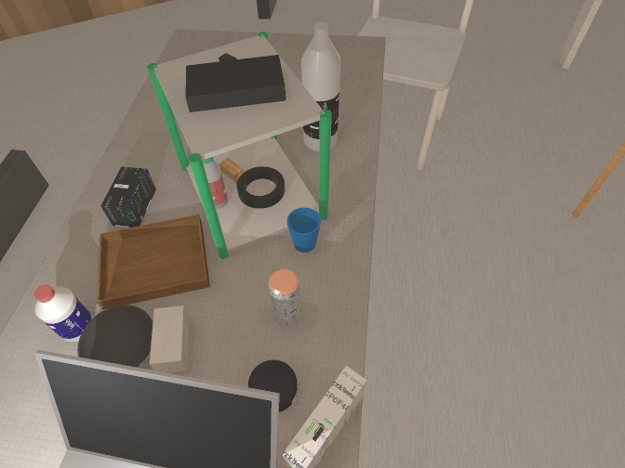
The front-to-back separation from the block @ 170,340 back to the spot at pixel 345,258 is 16.7 centimeters.
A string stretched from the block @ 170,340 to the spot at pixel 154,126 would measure 67.9 centimeters.
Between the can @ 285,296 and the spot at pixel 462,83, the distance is 213.1 centimeters.
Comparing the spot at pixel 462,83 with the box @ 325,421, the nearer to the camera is the box @ 325,421.
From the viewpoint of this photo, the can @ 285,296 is 77.4 centimeters away.
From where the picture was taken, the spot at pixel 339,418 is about 68.3 centimeters away.
